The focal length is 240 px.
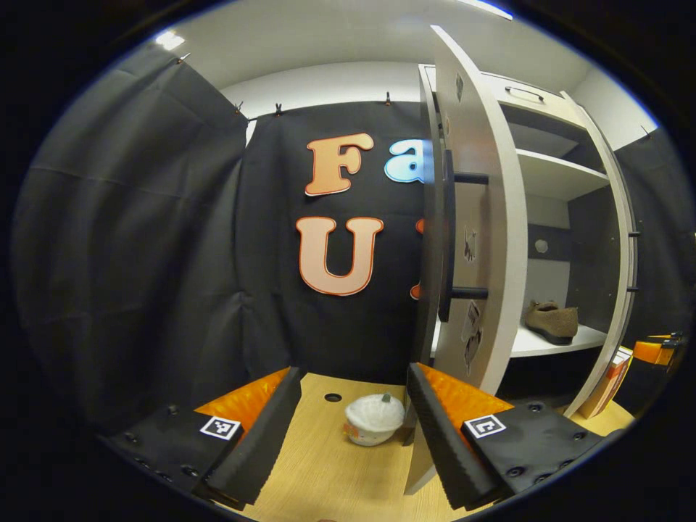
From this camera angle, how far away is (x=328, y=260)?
2.844ft

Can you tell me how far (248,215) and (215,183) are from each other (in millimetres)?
205

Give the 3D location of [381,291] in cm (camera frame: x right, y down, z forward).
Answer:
(12.2, 12.4, 82.5)

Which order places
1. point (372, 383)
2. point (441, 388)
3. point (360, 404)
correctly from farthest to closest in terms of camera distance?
point (372, 383) > point (360, 404) > point (441, 388)

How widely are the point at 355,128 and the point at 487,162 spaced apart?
89.5 cm

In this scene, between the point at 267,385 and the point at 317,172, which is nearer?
the point at 267,385

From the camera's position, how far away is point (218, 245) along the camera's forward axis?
0.75 m

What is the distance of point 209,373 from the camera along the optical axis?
63.4 cm

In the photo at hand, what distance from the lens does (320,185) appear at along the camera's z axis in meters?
0.87

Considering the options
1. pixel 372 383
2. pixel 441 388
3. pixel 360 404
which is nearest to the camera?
pixel 441 388

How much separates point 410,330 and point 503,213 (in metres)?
0.77

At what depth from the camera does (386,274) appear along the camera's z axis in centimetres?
81.9

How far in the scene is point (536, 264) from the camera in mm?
552

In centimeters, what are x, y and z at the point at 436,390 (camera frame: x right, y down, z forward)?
(4.7, 8.0, 10.1)

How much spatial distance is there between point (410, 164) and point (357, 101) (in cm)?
47.8

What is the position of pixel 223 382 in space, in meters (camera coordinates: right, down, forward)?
(-0.481, 0.526, 0.682)

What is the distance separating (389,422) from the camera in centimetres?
38.4

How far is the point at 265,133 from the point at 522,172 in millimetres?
1071

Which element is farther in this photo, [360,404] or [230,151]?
[230,151]

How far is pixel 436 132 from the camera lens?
35.8 cm

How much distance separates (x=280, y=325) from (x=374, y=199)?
694mm

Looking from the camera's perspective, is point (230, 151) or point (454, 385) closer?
point (454, 385)

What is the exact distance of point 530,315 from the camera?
1.439ft
